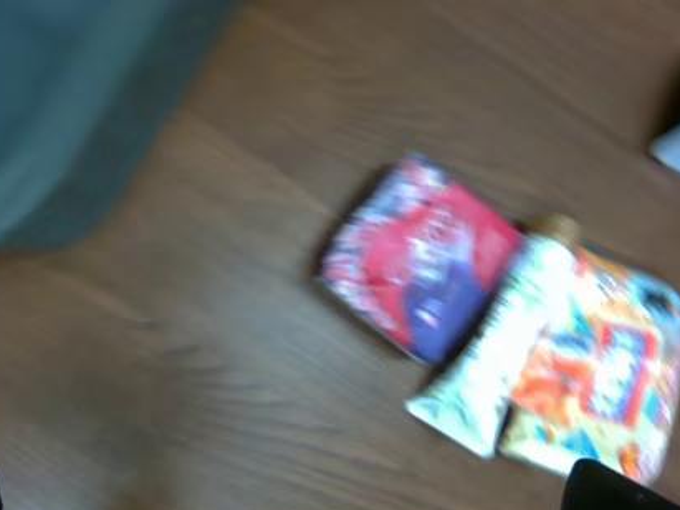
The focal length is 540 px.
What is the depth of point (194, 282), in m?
0.448
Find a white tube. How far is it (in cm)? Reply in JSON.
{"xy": [462, 404], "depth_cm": 43.1}
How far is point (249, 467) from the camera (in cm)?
44.6
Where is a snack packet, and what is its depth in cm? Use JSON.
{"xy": [598, 386], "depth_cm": 45.4}
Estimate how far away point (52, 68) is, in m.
0.416
